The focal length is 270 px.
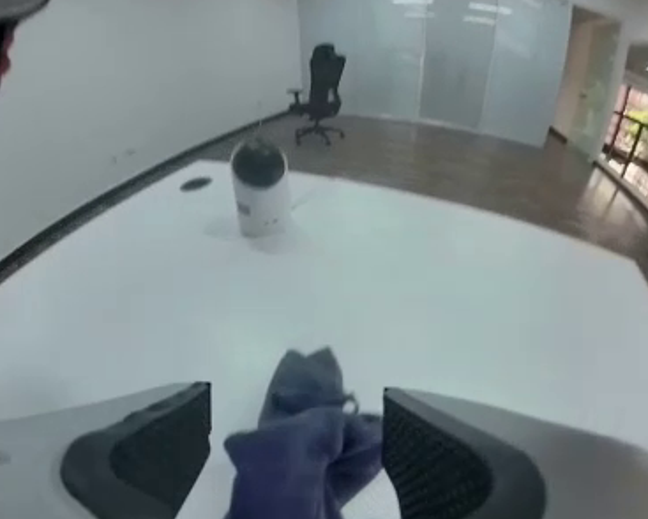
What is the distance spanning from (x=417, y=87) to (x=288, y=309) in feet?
14.580

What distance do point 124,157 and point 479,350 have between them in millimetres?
3007

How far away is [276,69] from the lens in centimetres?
352.5

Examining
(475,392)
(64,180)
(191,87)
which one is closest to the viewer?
(475,392)

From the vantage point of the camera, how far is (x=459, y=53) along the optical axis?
118.92 inches

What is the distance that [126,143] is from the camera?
206.5cm

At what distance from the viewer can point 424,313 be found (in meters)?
0.229

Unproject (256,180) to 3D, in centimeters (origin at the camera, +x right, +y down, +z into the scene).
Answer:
(-6.9, -8.3, 26.8)

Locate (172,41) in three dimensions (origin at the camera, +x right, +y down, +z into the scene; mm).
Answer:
(-1502, -2270, 2025)

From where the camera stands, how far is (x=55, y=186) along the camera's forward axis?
1571mm

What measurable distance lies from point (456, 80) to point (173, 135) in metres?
3.834

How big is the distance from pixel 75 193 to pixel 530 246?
115.02 inches

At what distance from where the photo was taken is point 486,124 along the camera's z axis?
11.344 feet

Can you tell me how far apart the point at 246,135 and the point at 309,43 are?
2007mm

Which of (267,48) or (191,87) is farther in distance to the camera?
(267,48)

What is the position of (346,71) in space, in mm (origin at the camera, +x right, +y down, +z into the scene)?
(416, -2964, 3730)

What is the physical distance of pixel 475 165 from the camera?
2.511m

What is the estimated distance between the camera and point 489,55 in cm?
287.5

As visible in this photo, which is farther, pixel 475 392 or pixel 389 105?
pixel 389 105

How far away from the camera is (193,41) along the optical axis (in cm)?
222.4

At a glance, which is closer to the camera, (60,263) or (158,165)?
(60,263)

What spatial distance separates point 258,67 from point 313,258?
13.405 feet

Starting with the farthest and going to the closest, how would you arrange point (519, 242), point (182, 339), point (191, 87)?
1. point (191, 87)
2. point (519, 242)
3. point (182, 339)
